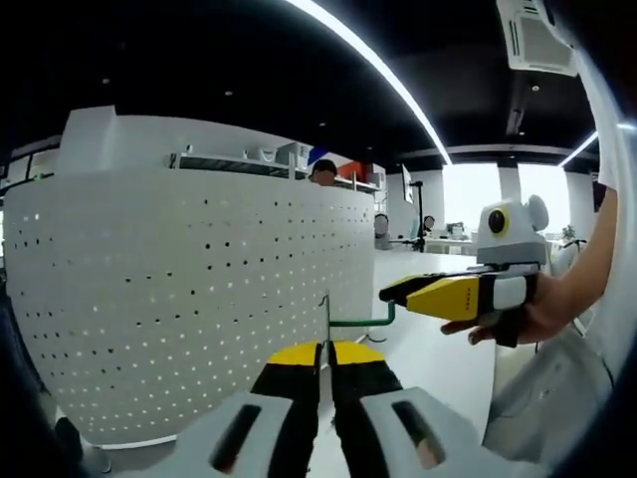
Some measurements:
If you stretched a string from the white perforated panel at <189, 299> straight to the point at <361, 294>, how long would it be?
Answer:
38.5 centimetres
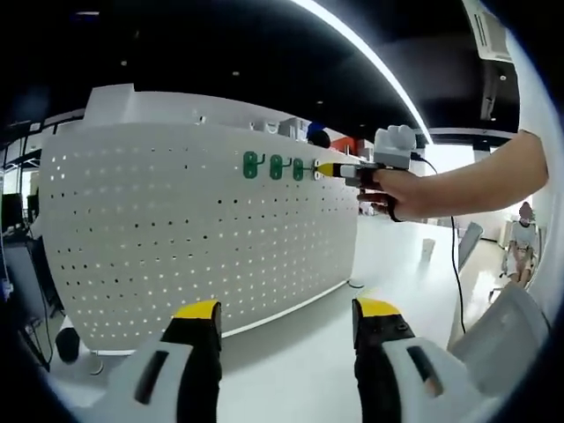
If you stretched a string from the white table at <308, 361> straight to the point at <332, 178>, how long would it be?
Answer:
38.7 centimetres
